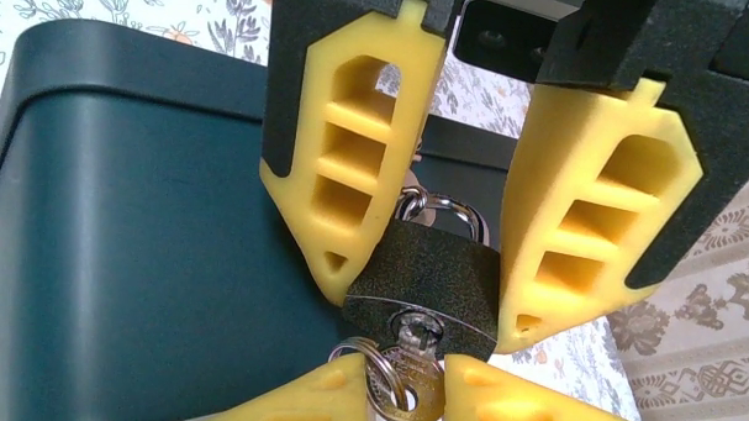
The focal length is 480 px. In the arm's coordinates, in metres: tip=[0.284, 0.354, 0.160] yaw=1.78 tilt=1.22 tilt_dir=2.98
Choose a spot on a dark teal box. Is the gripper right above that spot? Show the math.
Dark teal box: pixel (124, 247)
Where the gripper would land: (404, 380)
Offset right in the picture ~ -0.050 m
Offset up in the picture ~ 0.018 m
Picture right, in the arm's axes = (cos(yaw), sin(yaw)) = (cos(1.78), sin(1.78)) = (-0.208, 0.978)
Picture up, in the arm's axes = (-sin(yaw), cos(yaw)) = (-0.978, -0.208)
Move = offset right * picture right + offset up * picture up = -0.050 * (-0.208, 0.978) + 0.018 * (-0.978, -0.208) = (-0.007, -0.053) m
Target = tip + move = (0.284, 0.354) + (-0.007, -0.053) = (0.277, 0.301) m
Distance to move = sqrt((-0.007)**2 + (-0.053)**2) = 0.053 m
Lined up (within 0.02 m)? 0.053 >= 0.02, so no
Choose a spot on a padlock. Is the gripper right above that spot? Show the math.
Padlock: pixel (426, 272)
Where the gripper would land: (404, 380)
Offset right in the picture ~ -0.001 m
Offset up in the picture ~ 0.021 m
Picture right, in the arm's axes = (cos(yaw), sin(yaw)) = (cos(1.78), sin(1.78)) = (-0.208, 0.978)
Picture up, in the arm's axes = (-sin(yaw), cos(yaw)) = (-0.978, -0.208)
Move = offset right * picture right + offset up * picture up = -0.001 * (-0.208, 0.978) + 0.021 * (-0.978, -0.208) = (-0.020, -0.005) m
Target = tip + move = (0.284, 0.354) + (-0.020, -0.005) = (0.264, 0.349) m
Distance to move = sqrt((-0.020)**2 + (-0.005)**2) = 0.021 m
Lined up (within 0.02 m)? 0.021 >= 0.02, so no
